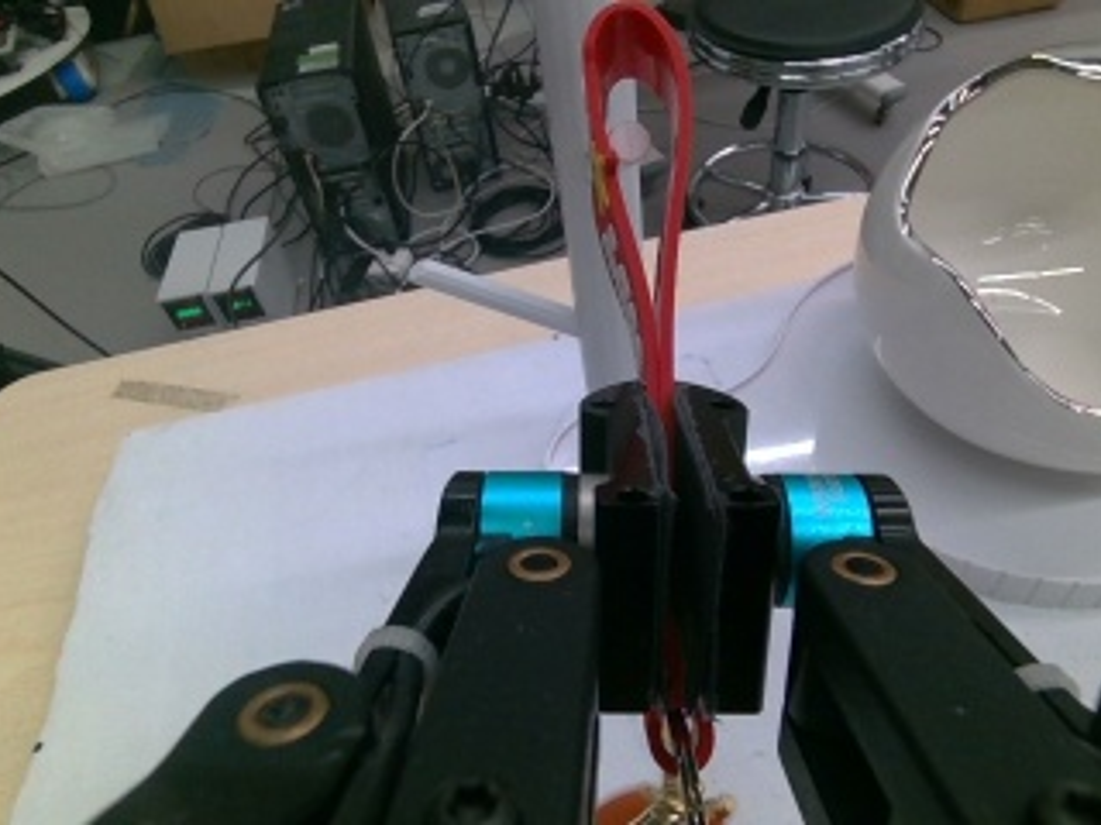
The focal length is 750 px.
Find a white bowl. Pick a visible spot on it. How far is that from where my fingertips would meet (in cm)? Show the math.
Where the fingertips would meet: pixel (648, 462), depth: about 11.4 cm
White bowl: pixel (1085, 266), depth: about 26.6 cm
Forward = object depth - fingertip depth = 26.6 - 11.4 = 15.2 cm
Right of the fingertips: about 17.0 cm
Down from the fingertips: about -6.0 cm
Total distance = sqrt(forward^2 + right^2 + down^2) = sqrt(15.2^2 + 17.0^2 + (-6.0)^2) = 23.6 cm
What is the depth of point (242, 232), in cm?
131.1
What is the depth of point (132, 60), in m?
2.28
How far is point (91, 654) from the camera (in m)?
0.25
